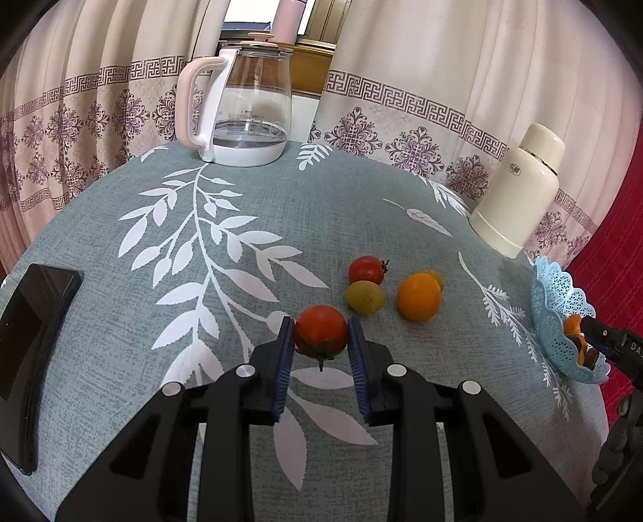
camera-to-pixel [124, 259] distance - 15.3 centimeters
farther from viewpoint pixel [433, 221] vs pixel [224, 93] - pixel [433, 221]
pixel [132, 135] camera distance - 41.4 centimeters
pixel [189, 142] to pixel [132, 135] dist - 35.1 centimeters
pixel [189, 142] observed depth - 27.0 centimeters
d(pixel [464, 285], pixel [124, 259]) - 33.1 centimeters
pixel [240, 195] z-depth - 25.9 centimeters
pixel [464, 285] depth value - 24.1 centimeters
